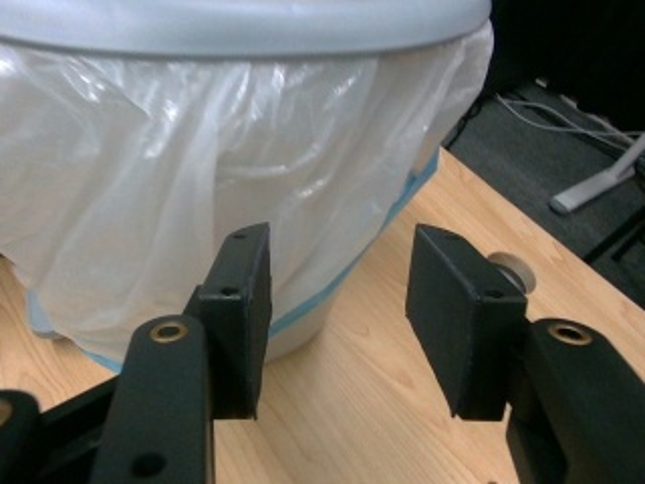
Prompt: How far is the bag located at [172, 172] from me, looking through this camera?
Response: The depth is 116 millimeters.

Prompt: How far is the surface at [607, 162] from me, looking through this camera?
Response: The depth is 1733 millimeters.

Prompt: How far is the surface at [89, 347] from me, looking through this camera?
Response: The depth is 223 millimeters.

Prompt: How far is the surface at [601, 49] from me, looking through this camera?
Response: The depth is 1768 millimeters.

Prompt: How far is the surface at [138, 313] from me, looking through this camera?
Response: The depth is 155 millimeters.

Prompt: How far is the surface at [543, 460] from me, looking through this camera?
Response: The depth is 65 millimeters.

